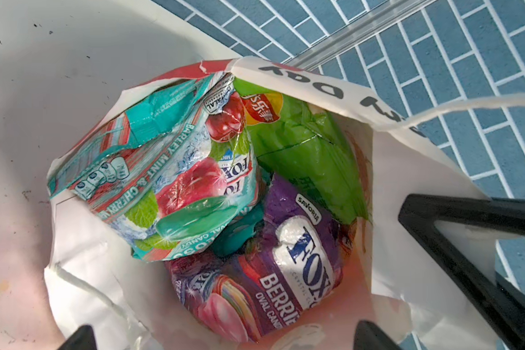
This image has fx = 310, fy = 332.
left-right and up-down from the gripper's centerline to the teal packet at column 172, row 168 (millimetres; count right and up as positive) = (-26, 10)
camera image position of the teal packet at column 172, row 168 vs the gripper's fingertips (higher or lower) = higher
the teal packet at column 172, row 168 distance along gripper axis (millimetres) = 83
